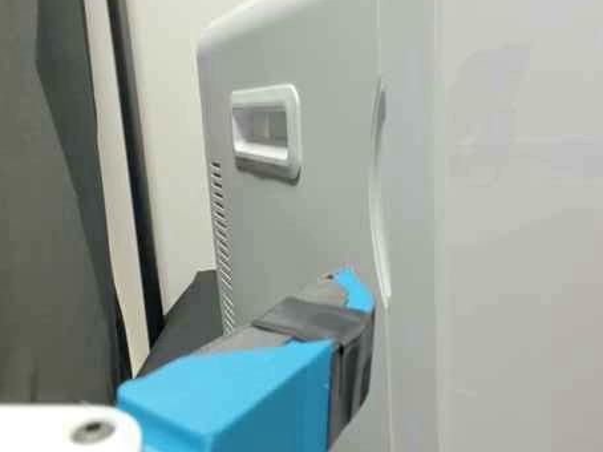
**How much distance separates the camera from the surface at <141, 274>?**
135.4cm

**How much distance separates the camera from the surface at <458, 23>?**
21.8cm

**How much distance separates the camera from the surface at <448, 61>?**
22.0cm

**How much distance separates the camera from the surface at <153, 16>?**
127.4cm

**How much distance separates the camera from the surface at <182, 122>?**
131.0cm

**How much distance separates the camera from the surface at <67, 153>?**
108.1cm

